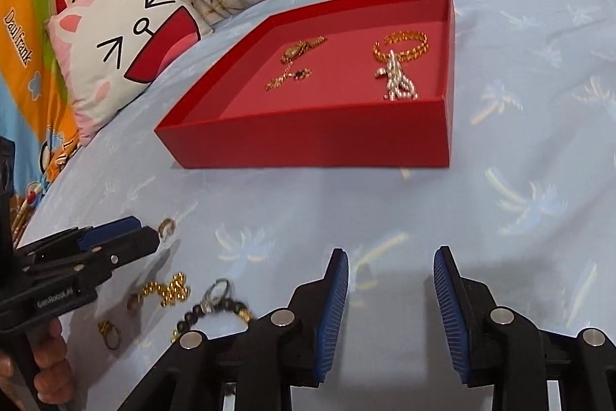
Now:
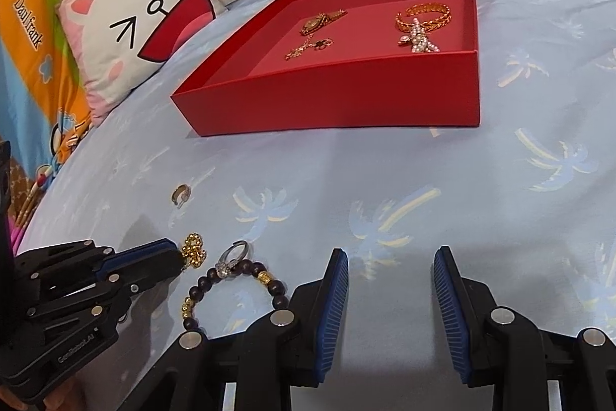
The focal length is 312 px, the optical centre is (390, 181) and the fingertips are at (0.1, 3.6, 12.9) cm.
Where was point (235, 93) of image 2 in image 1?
[215, 131]
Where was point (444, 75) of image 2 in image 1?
[414, 120]
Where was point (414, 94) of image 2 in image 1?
[385, 139]
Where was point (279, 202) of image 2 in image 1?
[257, 241]
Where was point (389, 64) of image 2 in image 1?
[361, 110]
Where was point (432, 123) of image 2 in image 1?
[403, 164]
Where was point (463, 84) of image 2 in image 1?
[433, 128]
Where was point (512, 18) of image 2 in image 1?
[490, 47]
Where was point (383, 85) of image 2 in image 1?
[354, 130]
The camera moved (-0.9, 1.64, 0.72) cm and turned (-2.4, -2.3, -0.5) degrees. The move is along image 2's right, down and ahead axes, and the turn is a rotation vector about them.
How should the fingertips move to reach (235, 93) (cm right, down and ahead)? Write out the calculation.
In image 1: (215, 131)
Lens distortion: too large to triangulate
Depth by eye ≈ 19.3 cm
Right of the camera ≈ -10.9 cm
Down from the camera ≈ -6.1 cm
Offset = (right, down, depth) − fingertips = (-10.9, -6.1, 19.3) − (0.1, 3.6, 12.9) = (-11.0, -9.7, 6.4) cm
Between the fingers? no
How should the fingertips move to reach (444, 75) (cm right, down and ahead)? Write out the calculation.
In image 1: (414, 120)
Lens distortion: too large to triangulate
Depth by eye ≈ 15.4 cm
Right of the camera ≈ 2.8 cm
Down from the camera ≈ -5.5 cm
Offset = (right, down, depth) − fingertips = (2.8, -5.5, 15.4) − (0.1, 3.6, 12.9) = (2.7, -9.1, 2.5) cm
Between the fingers? no
